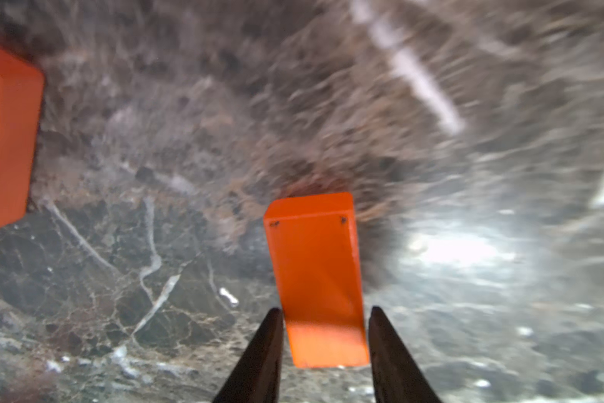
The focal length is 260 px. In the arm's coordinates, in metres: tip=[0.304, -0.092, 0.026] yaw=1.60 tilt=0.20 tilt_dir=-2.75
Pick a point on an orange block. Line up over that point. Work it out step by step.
Orange block: pixel (310, 225)
Where the gripper would land: (323, 321)
Offset right in the image ≈ -0.004 m
Offset up in the image ≈ 0.037 m
Image right, in the arm's axes = (cos(yaw), sin(yaw)) = (cos(1.60), sin(1.60)) = (-0.029, 1.000)
Image up, in the arm's axes = (-sin(yaw), cos(yaw)) = (-1.000, -0.029)
Move = offset right * image right + offset up * image up = -0.004 * (-0.029, 1.000) + 0.037 * (-1.000, -0.029) = (-0.037, -0.005) m
Goal = tip + move = (0.304, -0.092) + (-0.037, -0.005) = (0.267, -0.097) m
Length of the move = sqrt((-0.037)^2 + (-0.005)^2) = 0.037 m
Lined up before the move (within 0.02 m)? 0.037 >= 0.02, so no
